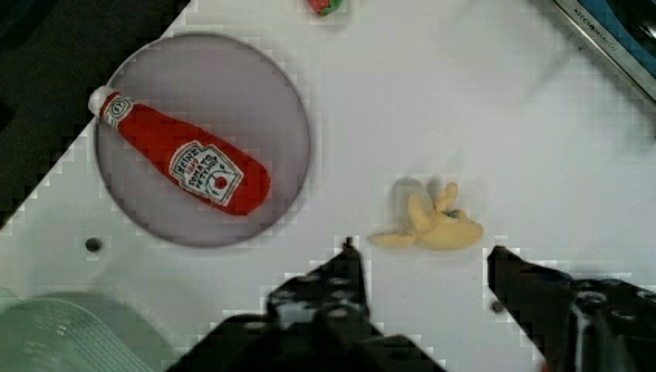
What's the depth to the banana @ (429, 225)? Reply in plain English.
The depth is 0.561 meters.
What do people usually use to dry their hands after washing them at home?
A towel
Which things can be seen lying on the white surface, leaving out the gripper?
Round plate, red bottle, yellow peeled-banana-like object, clear greenish container
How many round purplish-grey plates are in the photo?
There is one round purplish-grey plate.
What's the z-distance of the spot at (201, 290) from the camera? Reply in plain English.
Close to 0.565 meters.
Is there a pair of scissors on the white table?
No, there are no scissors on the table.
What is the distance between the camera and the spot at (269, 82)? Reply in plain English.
About 0.575 meters from the camera.
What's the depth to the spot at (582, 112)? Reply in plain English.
Around 0.584 meters.
